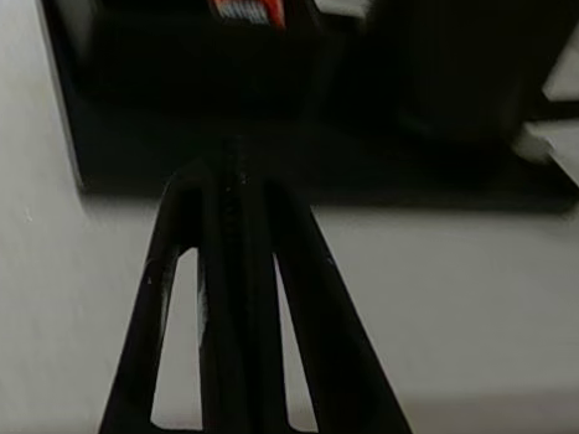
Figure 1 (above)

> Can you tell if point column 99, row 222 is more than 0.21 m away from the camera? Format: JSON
{"estimate": true}
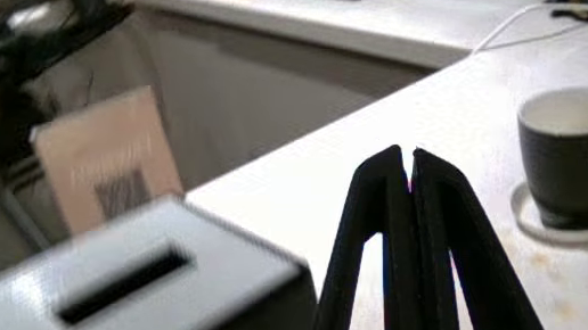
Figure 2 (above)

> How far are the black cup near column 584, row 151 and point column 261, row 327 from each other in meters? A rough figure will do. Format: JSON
{"estimate_m": 0.31}
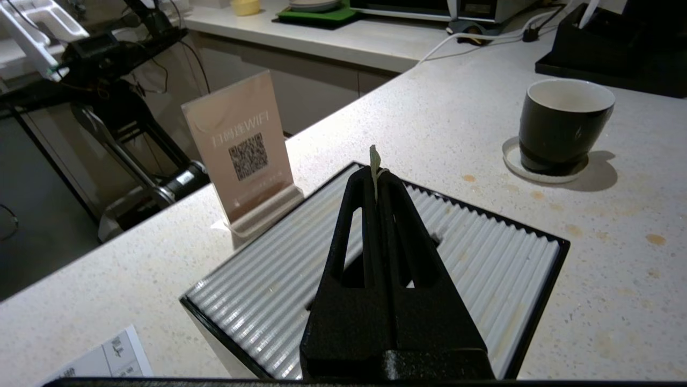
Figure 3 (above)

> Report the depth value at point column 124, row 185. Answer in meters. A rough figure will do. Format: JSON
{"estimate_m": 1.54}
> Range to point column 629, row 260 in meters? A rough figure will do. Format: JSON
{"estimate_m": 0.34}
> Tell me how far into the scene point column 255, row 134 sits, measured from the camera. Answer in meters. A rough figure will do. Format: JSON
{"estimate_m": 0.39}
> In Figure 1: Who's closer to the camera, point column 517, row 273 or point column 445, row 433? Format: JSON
{"estimate": "point column 445, row 433"}
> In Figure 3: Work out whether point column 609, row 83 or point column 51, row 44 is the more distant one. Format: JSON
{"estimate": "point column 51, row 44"}
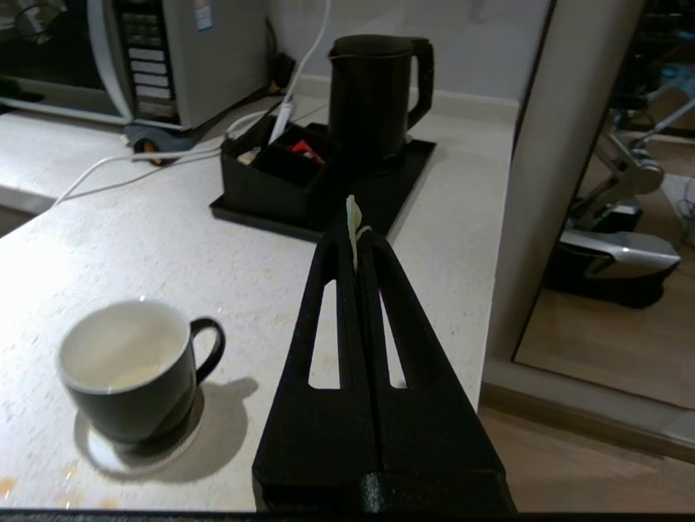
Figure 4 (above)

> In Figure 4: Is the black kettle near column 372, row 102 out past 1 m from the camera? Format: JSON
{"estimate": false}
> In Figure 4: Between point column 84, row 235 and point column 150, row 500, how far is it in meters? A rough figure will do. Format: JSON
{"estimate_m": 0.38}
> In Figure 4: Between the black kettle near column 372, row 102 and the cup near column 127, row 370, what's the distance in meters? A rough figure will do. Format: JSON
{"estimate_m": 0.52}
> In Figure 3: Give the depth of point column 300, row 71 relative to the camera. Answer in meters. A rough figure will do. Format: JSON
{"estimate_m": 1.13}
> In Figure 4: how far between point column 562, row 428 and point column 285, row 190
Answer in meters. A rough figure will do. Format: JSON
{"estimate_m": 1.15}
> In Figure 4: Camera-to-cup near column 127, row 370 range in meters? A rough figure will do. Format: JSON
{"estimate_m": 0.33}
